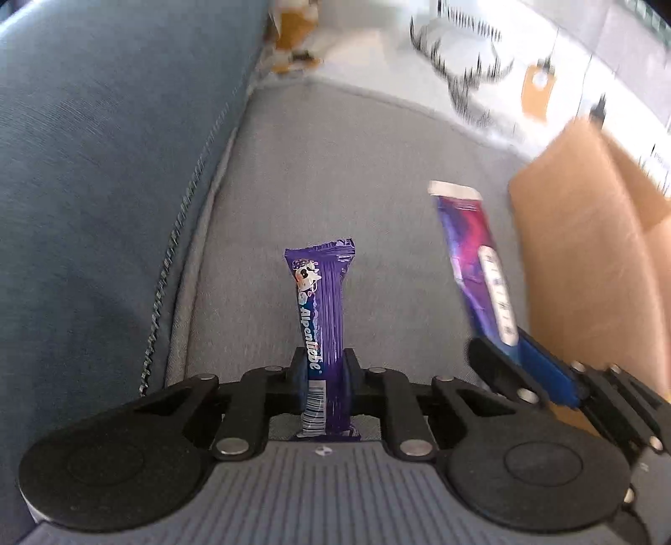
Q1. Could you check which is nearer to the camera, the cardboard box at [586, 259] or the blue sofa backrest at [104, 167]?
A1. The blue sofa backrest.

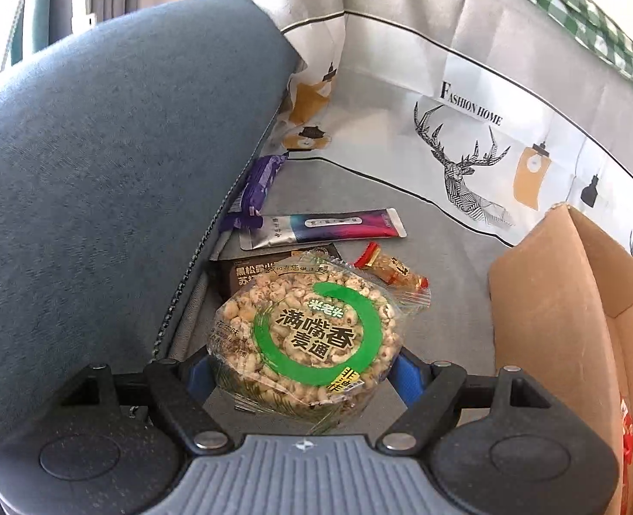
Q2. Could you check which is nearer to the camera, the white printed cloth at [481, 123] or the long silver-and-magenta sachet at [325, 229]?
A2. The long silver-and-magenta sachet.

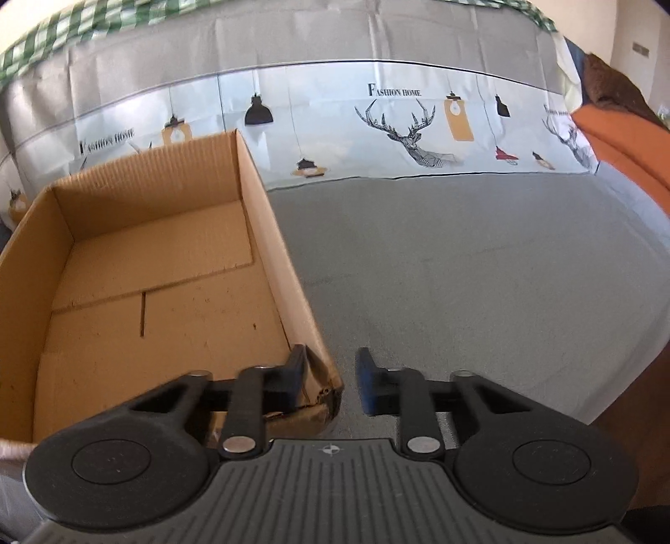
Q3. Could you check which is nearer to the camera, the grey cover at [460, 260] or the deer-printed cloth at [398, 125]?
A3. The grey cover.

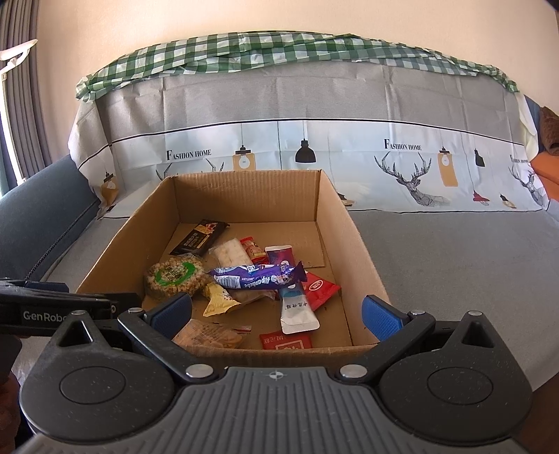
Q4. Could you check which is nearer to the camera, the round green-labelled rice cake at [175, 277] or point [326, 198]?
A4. The round green-labelled rice cake at [175, 277].

